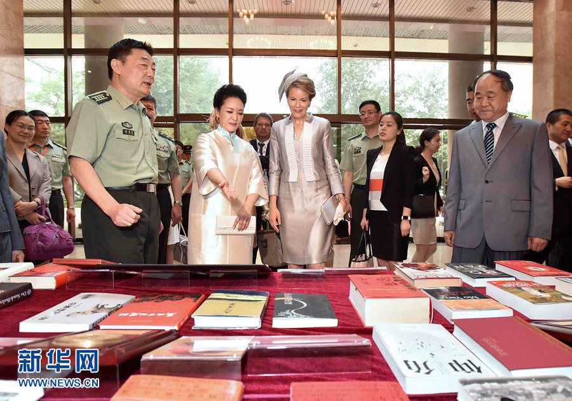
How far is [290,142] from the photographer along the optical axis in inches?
99.9

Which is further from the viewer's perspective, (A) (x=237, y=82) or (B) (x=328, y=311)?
(A) (x=237, y=82)

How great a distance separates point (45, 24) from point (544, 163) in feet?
28.2

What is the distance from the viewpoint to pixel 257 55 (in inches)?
272

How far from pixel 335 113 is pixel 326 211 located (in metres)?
4.85

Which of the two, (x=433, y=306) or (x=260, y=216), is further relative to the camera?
(x=260, y=216)

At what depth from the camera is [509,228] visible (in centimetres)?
206

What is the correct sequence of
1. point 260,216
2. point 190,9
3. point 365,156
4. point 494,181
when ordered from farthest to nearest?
point 190,9 > point 365,156 > point 260,216 > point 494,181

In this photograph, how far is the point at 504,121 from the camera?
7.11 feet

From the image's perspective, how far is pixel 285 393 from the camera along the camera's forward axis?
2.02ft

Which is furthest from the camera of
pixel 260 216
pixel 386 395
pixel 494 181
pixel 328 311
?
pixel 260 216

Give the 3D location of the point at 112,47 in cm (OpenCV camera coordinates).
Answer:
(-93, -82, 190)

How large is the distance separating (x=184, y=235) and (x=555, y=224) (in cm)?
394

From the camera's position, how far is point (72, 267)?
1.33 m

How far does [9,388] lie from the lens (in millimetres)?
574

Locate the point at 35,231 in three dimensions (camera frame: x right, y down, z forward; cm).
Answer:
(-227, 28, 321)

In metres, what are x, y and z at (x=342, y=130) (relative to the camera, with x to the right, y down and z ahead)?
(1.11, -1.38, 6.97)

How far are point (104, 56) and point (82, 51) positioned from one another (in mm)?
395

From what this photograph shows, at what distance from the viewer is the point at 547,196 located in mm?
2018

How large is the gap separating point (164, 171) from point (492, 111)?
3.01 m

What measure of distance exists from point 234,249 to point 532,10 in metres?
8.29

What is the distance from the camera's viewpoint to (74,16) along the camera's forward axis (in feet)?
22.9

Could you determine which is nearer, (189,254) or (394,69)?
(189,254)
